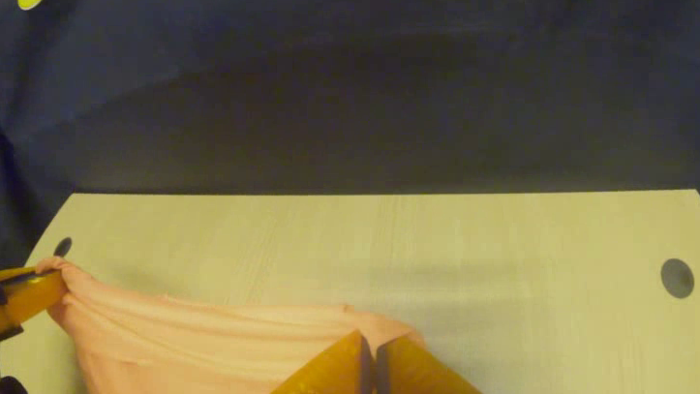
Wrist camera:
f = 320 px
> Which is nearer in depth, point (591, 354) or point (317, 369)? Use a full sentence.
Of the two, point (591, 354) and point (317, 369), the one nearest the camera is point (317, 369).
> Who's farther from the camera here, point (183, 57) or the shirt @ (186, 354)? Use a full sentence.
Of point (183, 57) and the shirt @ (186, 354), the one with the larger depth is point (183, 57).
> whats closer to the camera point (532, 163) or the table @ (524, 294)
Use a full sentence.
Of point (532, 163) and the table @ (524, 294), nearest the camera position is the table @ (524, 294).
> Work out whether point (433, 103) or point (311, 332) is the more distant one. Use a full sentence.
In terms of distance to the camera, between point (433, 103) and point (311, 332) the larger belongs to point (433, 103).
> How far does point (385, 61) lie from the point of view of this shot? Use a full sentence.
The range from the camera to point (385, 61) is 0.241 m.
> Measure the straight-line distance from the table @ (524, 294) to the shirt @ (186, 354). Use a full sentence.
The table @ (524, 294) and the shirt @ (186, 354) are 0.310 m apart.
